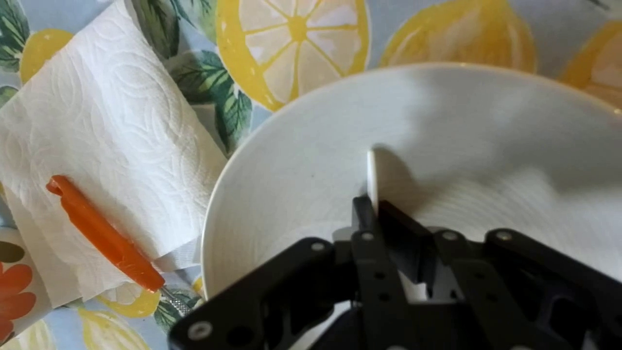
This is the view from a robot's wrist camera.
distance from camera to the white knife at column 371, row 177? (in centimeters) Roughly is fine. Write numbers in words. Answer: Sixteen centimetres
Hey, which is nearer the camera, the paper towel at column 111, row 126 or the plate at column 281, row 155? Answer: The plate
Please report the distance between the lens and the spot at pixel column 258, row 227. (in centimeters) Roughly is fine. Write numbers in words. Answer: Eighteen centimetres
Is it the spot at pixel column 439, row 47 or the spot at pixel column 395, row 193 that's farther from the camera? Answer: The spot at pixel column 395, row 193
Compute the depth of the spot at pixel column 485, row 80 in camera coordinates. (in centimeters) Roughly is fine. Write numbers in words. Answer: Thirteen centimetres
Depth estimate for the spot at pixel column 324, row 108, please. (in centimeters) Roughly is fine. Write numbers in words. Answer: Fifteen centimetres
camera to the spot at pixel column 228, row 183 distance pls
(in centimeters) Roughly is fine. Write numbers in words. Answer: Sixteen centimetres
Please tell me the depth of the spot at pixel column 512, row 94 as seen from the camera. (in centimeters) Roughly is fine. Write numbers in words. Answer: Thirteen centimetres
